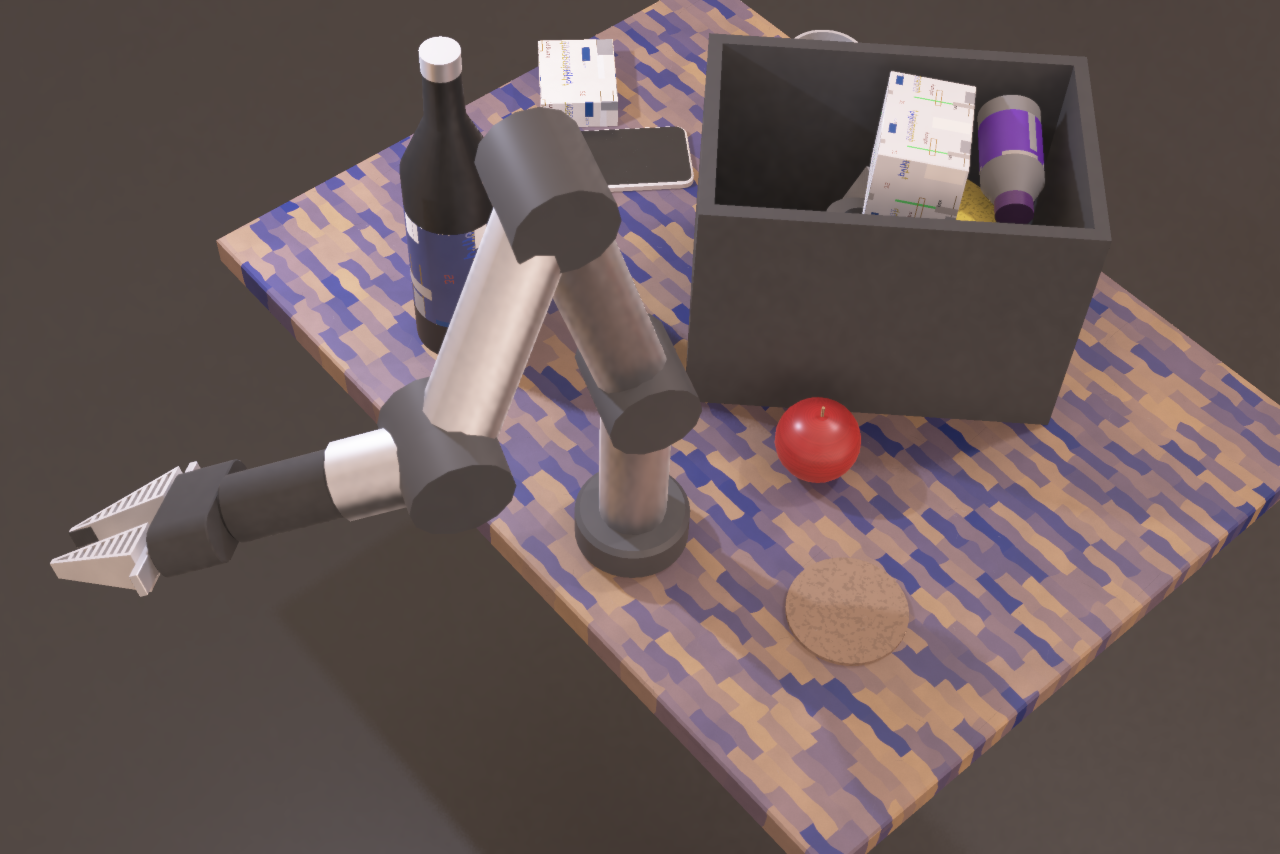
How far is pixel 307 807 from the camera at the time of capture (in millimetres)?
2043

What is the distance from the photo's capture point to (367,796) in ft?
6.735

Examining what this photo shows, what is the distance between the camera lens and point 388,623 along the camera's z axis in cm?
219.3

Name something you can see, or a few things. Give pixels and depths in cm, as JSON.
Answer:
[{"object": "bottle", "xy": [442, 193], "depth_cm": 134.1}]

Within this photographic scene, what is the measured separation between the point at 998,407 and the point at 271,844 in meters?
1.027

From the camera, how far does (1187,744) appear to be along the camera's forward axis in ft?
6.964

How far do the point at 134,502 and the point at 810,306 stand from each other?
52.3 cm

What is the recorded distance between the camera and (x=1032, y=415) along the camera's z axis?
4.784ft

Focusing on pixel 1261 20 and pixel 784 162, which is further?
pixel 1261 20

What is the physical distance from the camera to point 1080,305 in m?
1.349

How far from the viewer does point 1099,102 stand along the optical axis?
2.801m

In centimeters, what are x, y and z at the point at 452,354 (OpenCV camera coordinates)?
(-11.2, -4.3, 106.9)

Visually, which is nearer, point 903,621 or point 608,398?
point 608,398

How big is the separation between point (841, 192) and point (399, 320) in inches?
15.52

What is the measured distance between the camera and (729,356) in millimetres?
1422

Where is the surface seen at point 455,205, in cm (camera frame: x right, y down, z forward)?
(-13.9, -16.7, 134.8)

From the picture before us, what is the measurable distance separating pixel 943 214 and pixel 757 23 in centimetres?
50.0

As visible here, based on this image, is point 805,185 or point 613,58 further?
point 613,58
